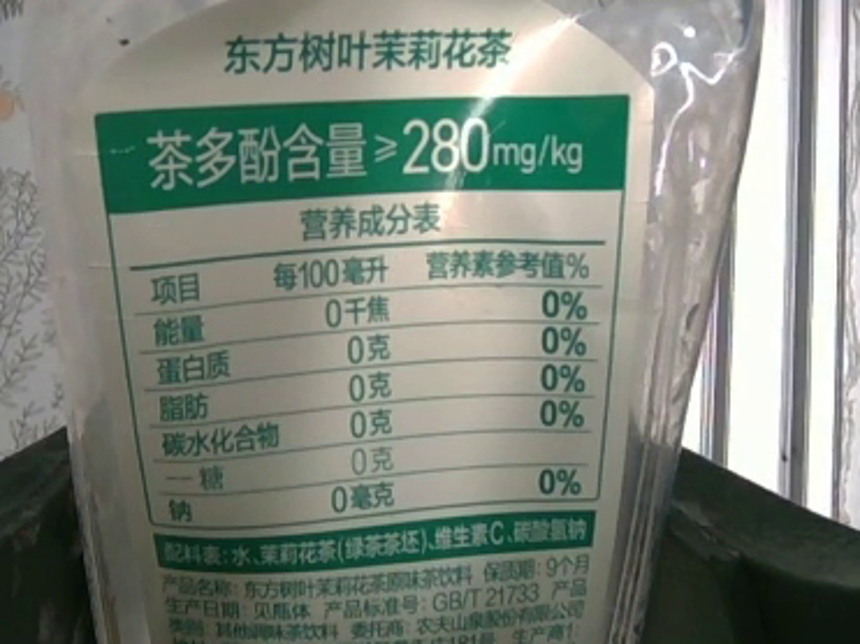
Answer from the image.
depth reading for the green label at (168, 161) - 0.068 m
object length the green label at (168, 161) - 0.040 m
